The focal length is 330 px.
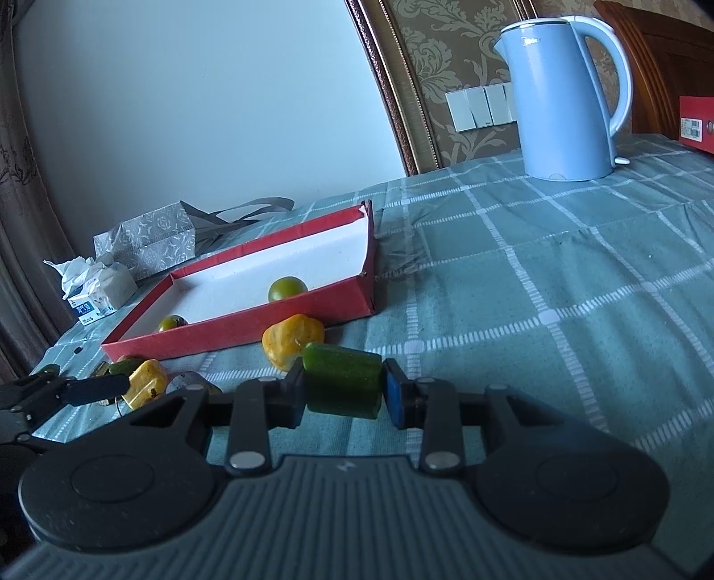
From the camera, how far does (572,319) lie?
168 millimetres

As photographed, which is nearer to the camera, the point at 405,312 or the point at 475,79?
the point at 405,312

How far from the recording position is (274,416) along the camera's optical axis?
9.0 centimetres

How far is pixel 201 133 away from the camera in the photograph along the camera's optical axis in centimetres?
76.0

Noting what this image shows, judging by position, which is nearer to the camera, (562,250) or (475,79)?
(562,250)

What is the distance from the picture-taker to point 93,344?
409 mm

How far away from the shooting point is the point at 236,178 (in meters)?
0.812

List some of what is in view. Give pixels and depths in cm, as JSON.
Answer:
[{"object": "stubby green cucumber chunk", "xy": [341, 384], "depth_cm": 12.1}]

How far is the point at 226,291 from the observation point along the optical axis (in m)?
0.391

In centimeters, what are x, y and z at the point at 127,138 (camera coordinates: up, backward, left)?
(44.1, -77.7, 65.5)

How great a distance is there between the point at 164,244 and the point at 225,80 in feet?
1.480

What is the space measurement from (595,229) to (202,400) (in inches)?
12.59

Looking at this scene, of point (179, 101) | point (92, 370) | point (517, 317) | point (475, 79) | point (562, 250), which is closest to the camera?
point (517, 317)

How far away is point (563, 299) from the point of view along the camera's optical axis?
185 millimetres

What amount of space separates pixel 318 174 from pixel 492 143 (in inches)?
16.28

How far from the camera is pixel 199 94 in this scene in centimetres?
70.8

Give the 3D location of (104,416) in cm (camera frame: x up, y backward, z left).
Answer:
(-12.6, -23.5, 22.7)

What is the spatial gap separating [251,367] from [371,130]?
63.9 centimetres
